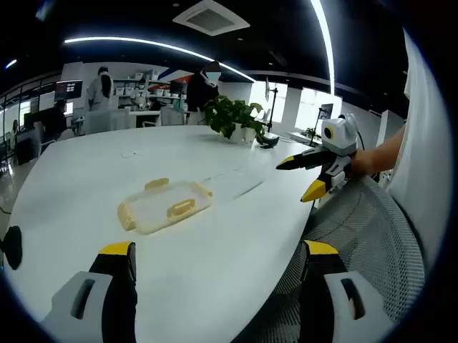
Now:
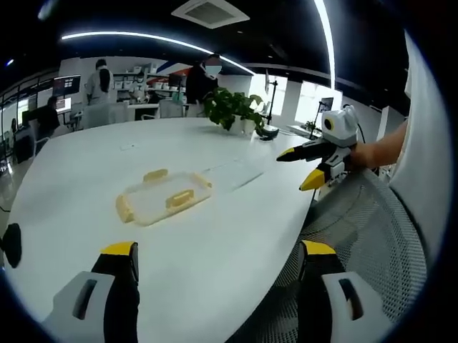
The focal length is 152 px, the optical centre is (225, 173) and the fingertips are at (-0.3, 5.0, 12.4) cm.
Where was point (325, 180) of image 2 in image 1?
[326, 190]
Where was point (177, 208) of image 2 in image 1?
[178, 217]
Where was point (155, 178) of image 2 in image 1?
[156, 186]
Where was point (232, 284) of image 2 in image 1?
[232, 290]
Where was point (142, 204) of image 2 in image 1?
[143, 212]
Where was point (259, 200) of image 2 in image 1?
[259, 209]
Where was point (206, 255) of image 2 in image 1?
[207, 263]
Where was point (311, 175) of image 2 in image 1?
[312, 186]
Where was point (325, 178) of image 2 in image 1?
[326, 188]
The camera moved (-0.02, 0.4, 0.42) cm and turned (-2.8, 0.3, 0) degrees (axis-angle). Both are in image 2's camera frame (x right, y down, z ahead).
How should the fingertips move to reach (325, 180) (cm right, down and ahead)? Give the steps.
Same point in image 1: (326, 190)
Lens distortion: too large to triangulate
Depth by eye ≈ 24.0 cm
Right of the camera ≈ 18.8 cm
Down from the camera ≈ 1.4 cm
Offset = (right, down, depth) - fingertips = (18.8, 1.4, 24.0) - (-0.3, 5.0, 12.4) = (19.1, -3.6, 11.6) cm
Between the fingers? no
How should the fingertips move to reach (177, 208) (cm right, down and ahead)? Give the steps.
Same point in image 1: (178, 217)
Lens distortion: small
Corrected for the turn = (178, 217) rotated by (2.8, -0.3, 0) degrees = (178, 209)
Shift in x = 178 - 177 = 1 px, too small to triangulate
Depth by eye ≈ 25.6 cm
Right of the camera ≈ -8.7 cm
Down from the camera ≈ 6.2 cm
Offset = (right, down, depth) - fingertips = (-8.7, 6.2, 25.6) - (-0.3, 5.0, 12.4) = (-8.4, 1.2, 13.2) cm
Between the fingers? no
